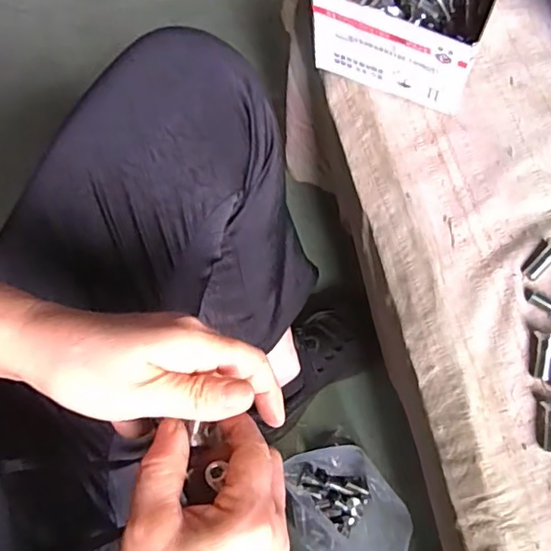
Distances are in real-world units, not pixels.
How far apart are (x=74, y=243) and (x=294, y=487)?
1.268 ft

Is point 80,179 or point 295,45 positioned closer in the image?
point 80,179

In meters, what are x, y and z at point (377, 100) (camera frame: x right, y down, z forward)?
(0.090, -0.150, 0.464)

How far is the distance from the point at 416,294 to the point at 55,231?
0.266m

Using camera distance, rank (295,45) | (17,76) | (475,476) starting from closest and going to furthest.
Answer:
(475,476) < (295,45) < (17,76)

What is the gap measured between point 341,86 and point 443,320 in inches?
9.01

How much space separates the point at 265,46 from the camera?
906 millimetres

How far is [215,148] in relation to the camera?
40.7 centimetres

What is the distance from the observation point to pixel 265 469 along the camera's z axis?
0.849 feet

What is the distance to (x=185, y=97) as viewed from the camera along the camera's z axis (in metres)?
0.400

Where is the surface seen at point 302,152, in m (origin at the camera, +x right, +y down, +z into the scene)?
(0.038, -0.157, 0.705)

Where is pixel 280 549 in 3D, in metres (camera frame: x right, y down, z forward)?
(0.003, 0.125, 0.248)

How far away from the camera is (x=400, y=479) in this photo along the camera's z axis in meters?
0.639

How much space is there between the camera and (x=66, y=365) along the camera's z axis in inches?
10.14

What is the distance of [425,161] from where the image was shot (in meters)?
0.441

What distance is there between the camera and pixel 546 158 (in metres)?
0.429

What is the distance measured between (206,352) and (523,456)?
9.38 inches

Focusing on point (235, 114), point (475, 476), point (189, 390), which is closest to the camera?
point (189, 390)

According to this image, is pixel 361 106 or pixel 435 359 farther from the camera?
pixel 361 106

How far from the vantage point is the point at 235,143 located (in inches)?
16.22

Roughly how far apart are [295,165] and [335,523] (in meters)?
0.447

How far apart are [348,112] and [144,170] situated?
18.2 cm

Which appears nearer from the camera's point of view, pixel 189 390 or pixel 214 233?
pixel 189 390
